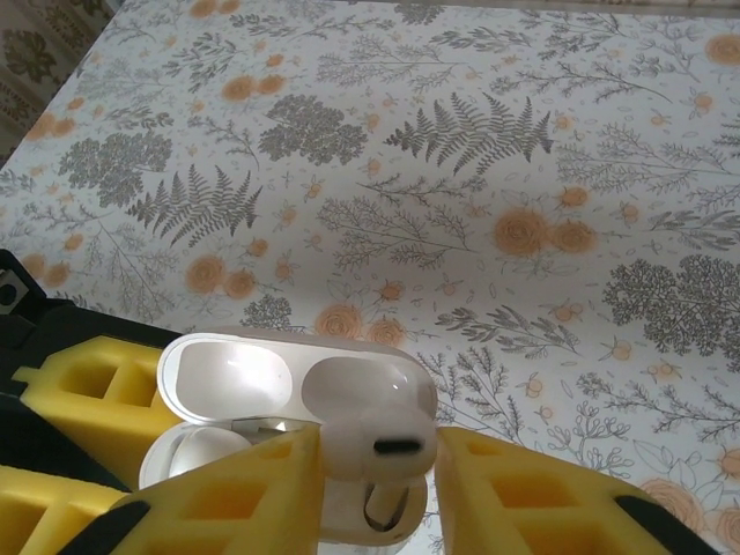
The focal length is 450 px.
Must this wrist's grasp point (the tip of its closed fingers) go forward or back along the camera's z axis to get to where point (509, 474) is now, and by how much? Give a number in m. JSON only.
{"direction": "back", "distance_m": 0.022}

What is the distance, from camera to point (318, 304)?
394 mm

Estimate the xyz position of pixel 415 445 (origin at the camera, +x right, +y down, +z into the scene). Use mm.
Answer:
(8, 32, 84)

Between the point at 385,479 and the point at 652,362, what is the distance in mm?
307

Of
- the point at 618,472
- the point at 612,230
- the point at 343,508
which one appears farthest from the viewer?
the point at 612,230

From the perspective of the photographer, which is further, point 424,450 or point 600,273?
point 600,273

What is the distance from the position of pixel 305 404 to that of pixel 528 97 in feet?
1.40

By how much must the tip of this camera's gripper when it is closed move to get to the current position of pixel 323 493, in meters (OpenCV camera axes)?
(-0.012, 0.010, 0.001)

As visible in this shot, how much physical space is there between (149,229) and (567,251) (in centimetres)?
40.6

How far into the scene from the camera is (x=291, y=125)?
48.6 centimetres

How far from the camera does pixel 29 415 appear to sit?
9.9cm

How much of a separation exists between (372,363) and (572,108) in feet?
1.36

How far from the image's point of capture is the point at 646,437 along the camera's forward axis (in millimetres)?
302

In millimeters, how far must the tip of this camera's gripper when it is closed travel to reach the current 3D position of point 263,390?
27

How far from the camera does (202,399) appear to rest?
9.6 cm

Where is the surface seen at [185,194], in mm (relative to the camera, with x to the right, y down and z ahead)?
(-200, -88, 478)

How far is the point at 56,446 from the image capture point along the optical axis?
0.352 feet

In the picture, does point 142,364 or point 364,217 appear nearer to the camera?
point 142,364

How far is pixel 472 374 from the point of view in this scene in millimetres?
343

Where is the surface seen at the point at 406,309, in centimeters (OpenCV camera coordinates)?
(2.7, 2.7, 37.5)

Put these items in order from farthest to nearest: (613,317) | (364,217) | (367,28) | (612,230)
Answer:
1. (367,28)
2. (364,217)
3. (612,230)
4. (613,317)

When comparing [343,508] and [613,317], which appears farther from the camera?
[613,317]

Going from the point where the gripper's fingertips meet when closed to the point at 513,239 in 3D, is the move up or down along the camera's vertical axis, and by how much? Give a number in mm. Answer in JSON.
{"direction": "up", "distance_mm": 67}

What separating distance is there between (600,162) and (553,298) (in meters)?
0.14

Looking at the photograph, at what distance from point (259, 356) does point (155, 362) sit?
0.03 m

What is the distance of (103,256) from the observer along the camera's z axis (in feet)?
1.54

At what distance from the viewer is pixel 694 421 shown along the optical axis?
0.30 metres
